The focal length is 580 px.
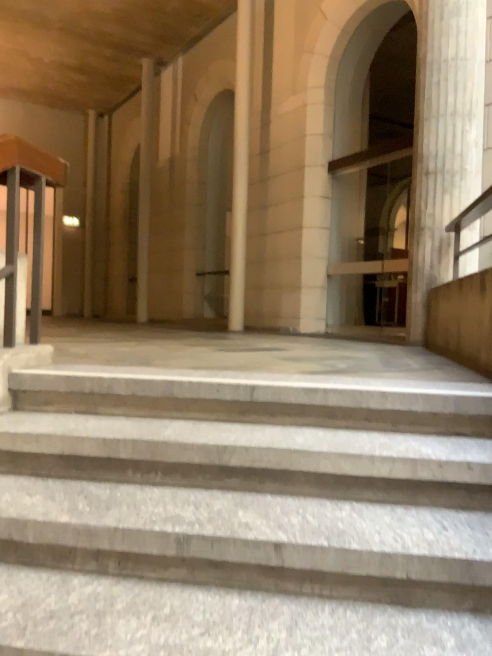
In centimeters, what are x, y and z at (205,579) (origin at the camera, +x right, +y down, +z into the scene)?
(-11, 66, 154)

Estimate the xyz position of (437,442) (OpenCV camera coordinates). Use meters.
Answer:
(0.62, 0.37, 1.89)

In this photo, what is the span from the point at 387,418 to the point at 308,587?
778mm

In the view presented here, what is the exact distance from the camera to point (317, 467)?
184cm

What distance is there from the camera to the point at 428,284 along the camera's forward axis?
455 cm

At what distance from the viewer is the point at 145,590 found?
150cm

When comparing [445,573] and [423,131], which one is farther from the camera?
[423,131]

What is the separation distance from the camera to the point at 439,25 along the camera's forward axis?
4.45m

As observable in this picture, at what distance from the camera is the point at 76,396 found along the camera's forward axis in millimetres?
2265

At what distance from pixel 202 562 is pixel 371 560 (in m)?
0.44

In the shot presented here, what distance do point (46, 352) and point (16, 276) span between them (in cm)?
35

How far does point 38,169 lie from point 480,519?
7.14ft

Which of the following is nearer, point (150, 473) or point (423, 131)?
point (150, 473)

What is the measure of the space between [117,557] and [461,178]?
397 centimetres

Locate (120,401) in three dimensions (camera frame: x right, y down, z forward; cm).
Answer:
(-48, 28, 225)

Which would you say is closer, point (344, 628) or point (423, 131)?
point (344, 628)

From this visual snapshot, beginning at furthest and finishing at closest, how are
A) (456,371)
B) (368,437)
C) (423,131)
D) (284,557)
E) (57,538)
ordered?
(423,131) > (456,371) > (368,437) > (57,538) > (284,557)

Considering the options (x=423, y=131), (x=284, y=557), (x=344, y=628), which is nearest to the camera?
(x=344, y=628)

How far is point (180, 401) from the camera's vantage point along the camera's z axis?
2199mm

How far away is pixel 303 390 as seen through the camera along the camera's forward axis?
2.11 meters

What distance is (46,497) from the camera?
5.76 ft

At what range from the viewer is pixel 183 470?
1971 millimetres

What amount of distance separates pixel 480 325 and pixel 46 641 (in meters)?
2.31
